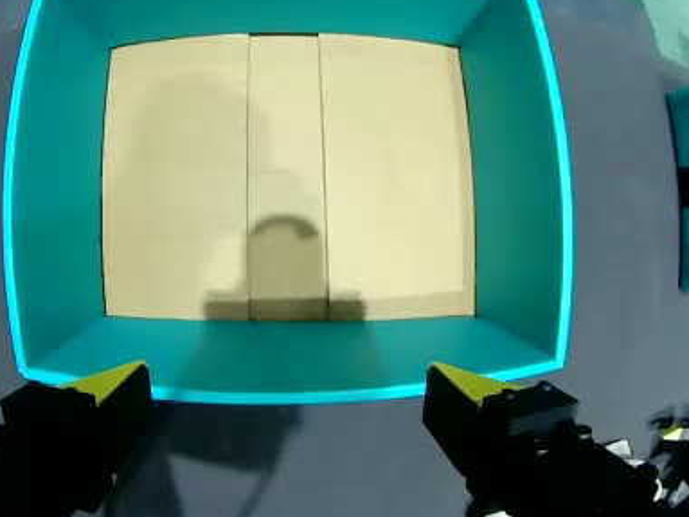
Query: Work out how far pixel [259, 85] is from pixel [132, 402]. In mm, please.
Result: I get 301 millimetres.
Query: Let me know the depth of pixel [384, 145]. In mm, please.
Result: Maybe 335 millimetres.
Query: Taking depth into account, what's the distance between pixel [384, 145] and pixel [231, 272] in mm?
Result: Somewhere around 179 millimetres.
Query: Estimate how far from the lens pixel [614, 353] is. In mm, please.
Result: Its depth is about 405 millimetres.
